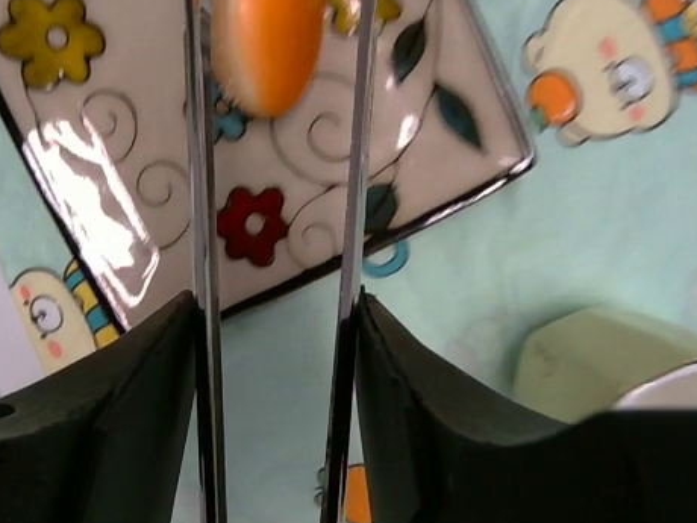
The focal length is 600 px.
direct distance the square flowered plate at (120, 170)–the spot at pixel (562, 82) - 0.21 m
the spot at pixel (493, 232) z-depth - 0.29 m
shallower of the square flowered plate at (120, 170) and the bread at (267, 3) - the bread
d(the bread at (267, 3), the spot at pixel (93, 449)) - 0.19 m
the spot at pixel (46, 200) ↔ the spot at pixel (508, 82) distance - 0.23 m
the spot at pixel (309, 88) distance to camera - 0.27 m
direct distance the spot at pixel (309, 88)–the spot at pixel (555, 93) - 0.11 m
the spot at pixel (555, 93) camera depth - 0.28 m
